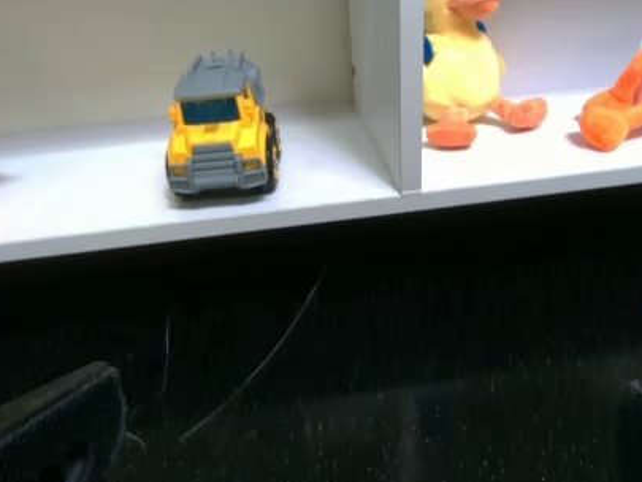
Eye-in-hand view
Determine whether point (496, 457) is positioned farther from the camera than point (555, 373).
No
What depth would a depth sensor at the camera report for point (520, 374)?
Around 29.4 cm
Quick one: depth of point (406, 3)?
Around 24.8 cm
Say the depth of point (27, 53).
Around 42.1 cm
